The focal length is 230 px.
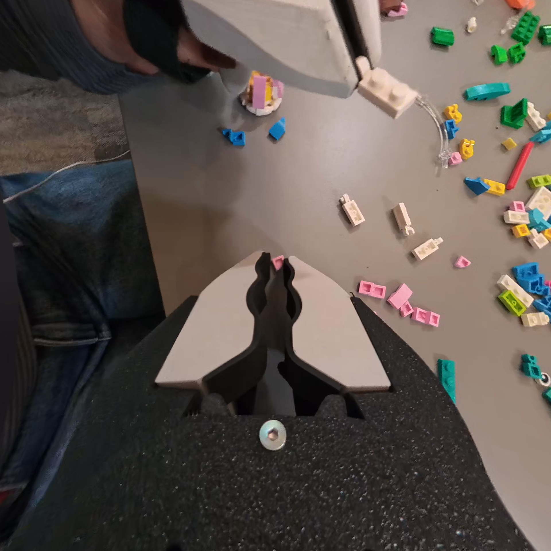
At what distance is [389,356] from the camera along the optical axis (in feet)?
0.233

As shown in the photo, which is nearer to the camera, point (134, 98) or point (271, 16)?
point (271, 16)

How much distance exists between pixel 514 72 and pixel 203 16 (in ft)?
0.910

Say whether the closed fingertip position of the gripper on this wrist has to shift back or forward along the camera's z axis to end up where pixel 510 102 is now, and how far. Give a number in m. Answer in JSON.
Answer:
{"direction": "forward", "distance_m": 0.048}

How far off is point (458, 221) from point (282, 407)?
0.570ft

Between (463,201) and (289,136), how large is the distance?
0.135 m

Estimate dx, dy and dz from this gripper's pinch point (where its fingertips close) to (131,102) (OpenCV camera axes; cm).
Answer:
(-9.8, -10.6, 1.3)

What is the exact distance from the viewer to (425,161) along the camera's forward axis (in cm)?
17.2

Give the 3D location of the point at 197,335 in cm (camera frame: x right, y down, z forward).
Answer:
(-2.6, 2.0, 7.6)

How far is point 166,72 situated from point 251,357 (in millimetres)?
134

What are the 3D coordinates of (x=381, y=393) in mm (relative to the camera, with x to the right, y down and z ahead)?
(28, 32, 62)

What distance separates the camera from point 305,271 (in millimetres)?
109

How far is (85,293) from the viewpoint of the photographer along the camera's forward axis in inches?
9.56

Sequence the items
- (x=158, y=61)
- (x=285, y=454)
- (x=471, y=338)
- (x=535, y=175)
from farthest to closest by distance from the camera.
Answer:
(x=535, y=175) → (x=471, y=338) → (x=158, y=61) → (x=285, y=454)

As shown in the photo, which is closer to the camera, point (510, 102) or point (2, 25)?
point (2, 25)

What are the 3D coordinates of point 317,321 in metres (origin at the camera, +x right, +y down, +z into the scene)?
(0.015, 0.017, 0.083)

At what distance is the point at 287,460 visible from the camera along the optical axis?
0.046m

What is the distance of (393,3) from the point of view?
0.186m

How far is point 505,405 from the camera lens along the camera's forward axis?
14.5cm

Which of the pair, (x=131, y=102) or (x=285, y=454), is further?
(x=131, y=102)

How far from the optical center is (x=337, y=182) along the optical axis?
0.161 metres

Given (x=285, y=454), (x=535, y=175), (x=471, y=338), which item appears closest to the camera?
(x=285, y=454)

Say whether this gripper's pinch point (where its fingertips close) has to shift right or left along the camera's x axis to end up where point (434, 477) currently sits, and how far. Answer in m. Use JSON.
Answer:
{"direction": "right", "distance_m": 0.030}

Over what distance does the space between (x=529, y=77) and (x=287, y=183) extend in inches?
9.42

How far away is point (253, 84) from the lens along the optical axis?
0.147 m

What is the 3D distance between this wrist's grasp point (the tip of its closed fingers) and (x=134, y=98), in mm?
146

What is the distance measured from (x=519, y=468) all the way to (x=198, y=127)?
0.295 metres
